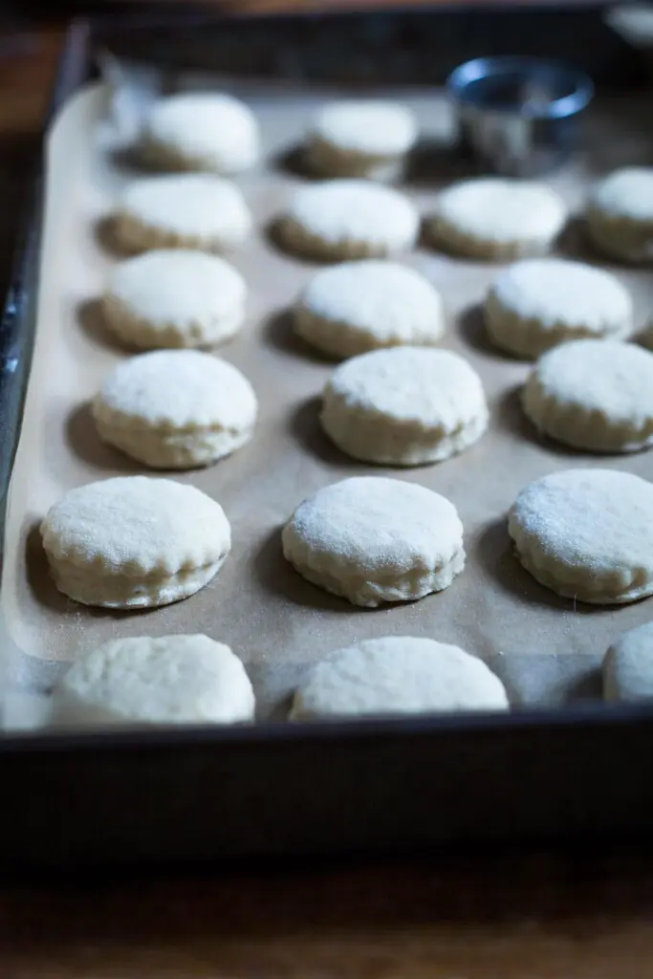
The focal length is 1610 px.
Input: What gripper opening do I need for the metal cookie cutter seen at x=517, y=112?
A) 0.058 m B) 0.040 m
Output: A
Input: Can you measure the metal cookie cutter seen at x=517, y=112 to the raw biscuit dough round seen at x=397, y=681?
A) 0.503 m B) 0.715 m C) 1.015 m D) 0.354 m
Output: D
